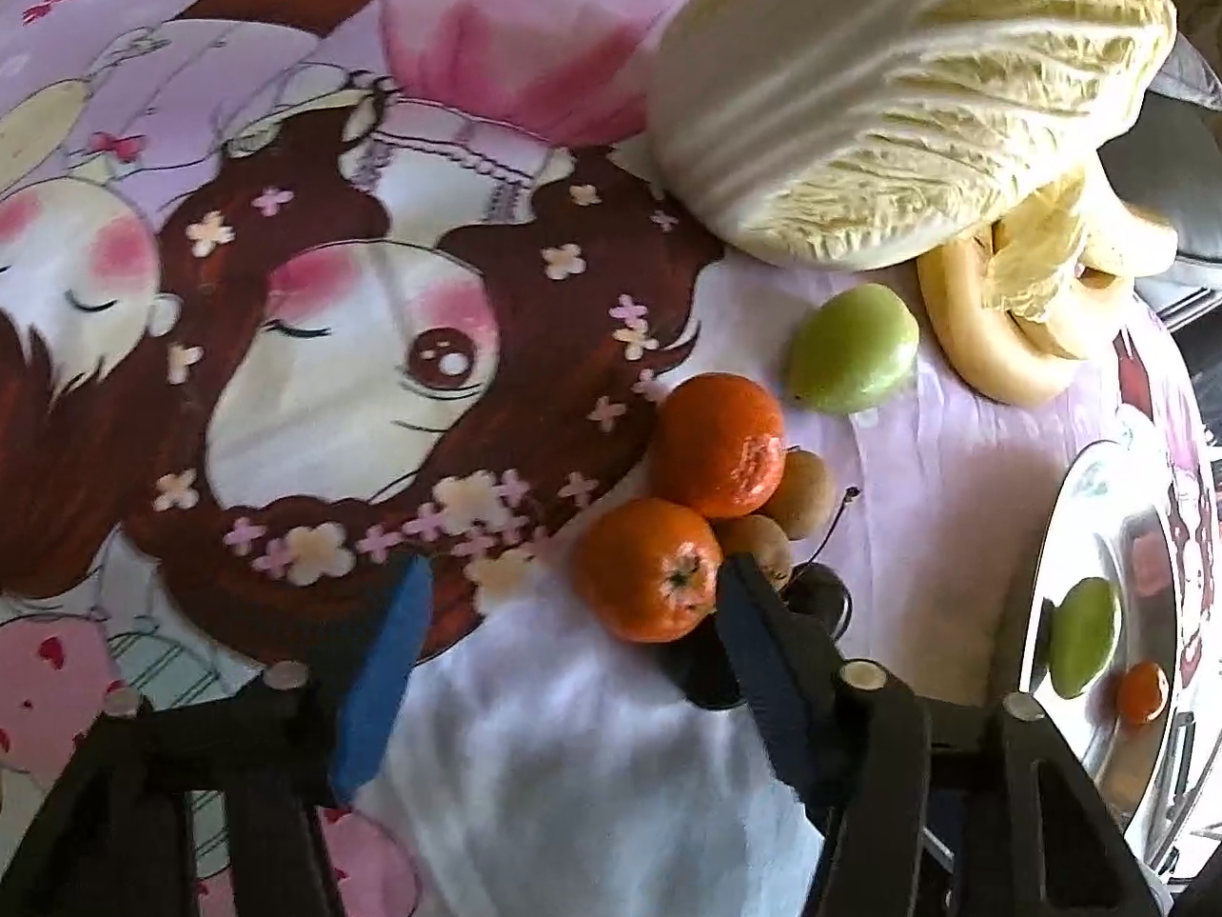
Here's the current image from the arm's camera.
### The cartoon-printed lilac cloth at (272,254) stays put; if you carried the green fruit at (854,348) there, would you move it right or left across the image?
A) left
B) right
A

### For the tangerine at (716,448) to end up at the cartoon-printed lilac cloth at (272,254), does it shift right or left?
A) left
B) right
A

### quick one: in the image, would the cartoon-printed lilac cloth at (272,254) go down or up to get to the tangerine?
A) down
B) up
A

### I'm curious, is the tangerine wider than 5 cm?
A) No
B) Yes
A

